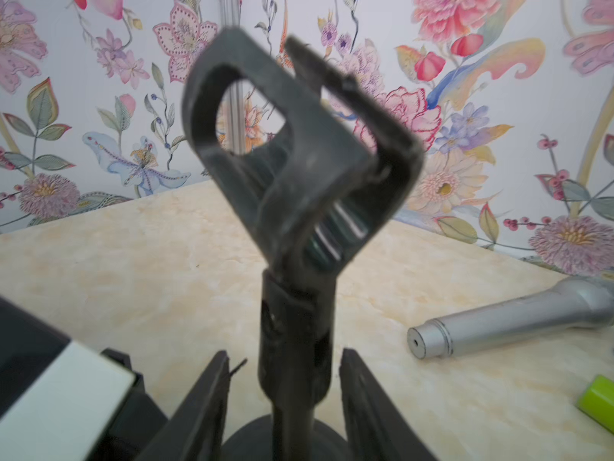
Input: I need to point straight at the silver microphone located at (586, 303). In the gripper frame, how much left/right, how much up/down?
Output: The alignment correction needed for the silver microphone located at (586, 303) in the end effector's frame is 0.30 m to the right and 0.09 m down.
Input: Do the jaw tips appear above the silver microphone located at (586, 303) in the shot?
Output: No.
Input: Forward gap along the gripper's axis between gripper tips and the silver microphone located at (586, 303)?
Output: About 0.13 m.
